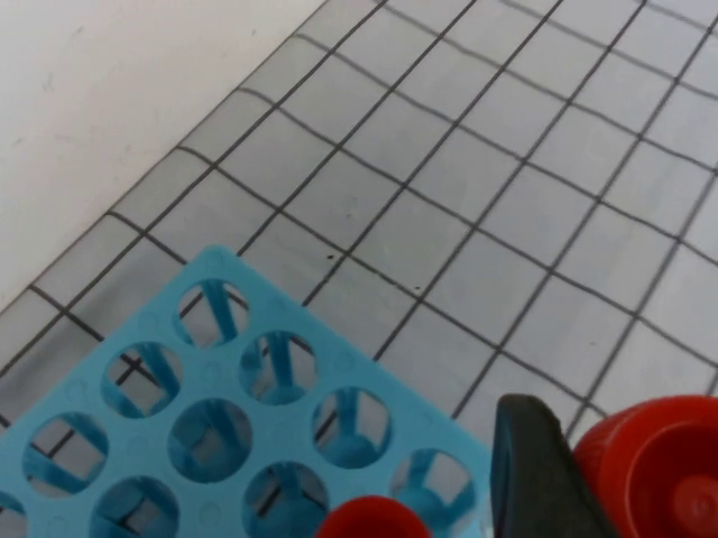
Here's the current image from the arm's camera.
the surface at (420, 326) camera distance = 12 in
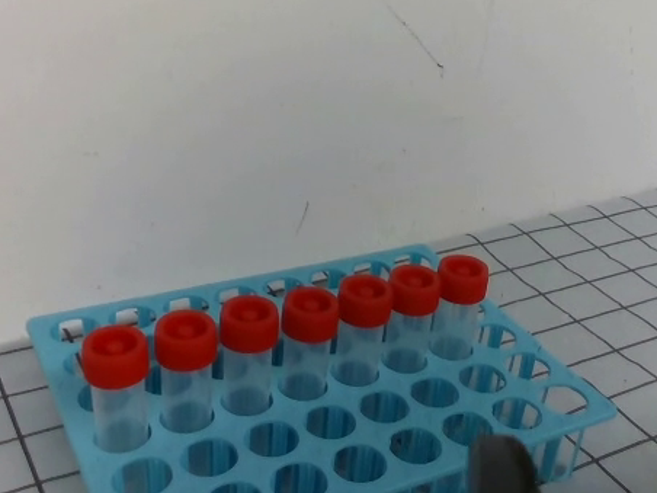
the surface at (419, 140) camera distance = 27 in
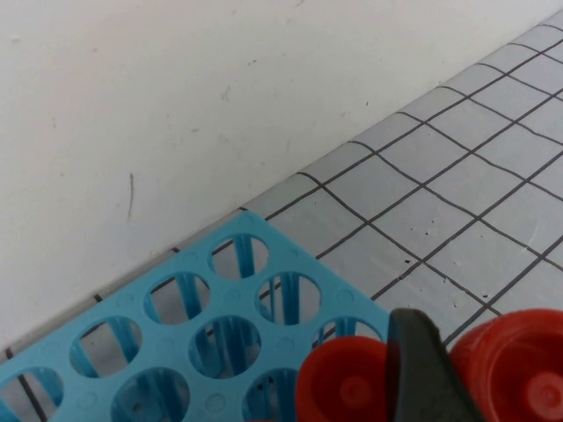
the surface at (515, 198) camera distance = 13 in
